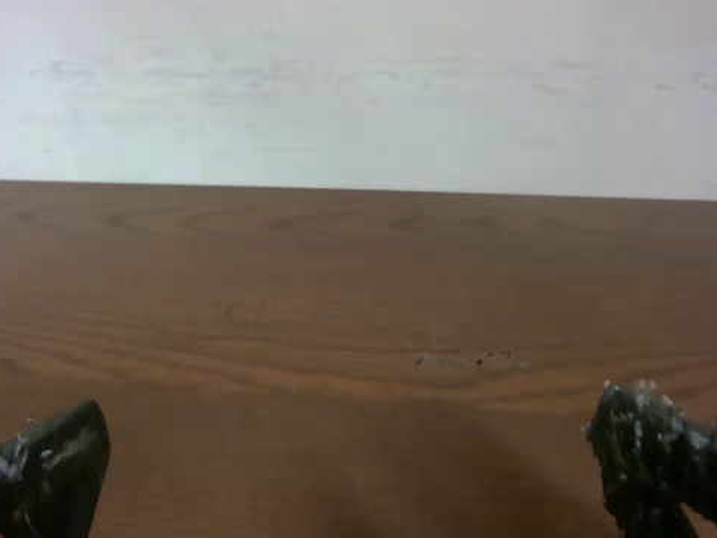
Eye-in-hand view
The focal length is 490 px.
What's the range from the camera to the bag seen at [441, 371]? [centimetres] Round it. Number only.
not in this picture

In this picture, how far from the camera is the small scuff seen at [462, 359]? [centimetres] Round it. Number only.
36

Let me know the depth of the spot at [537, 332]. [centimetres] Round it. Number only.
38

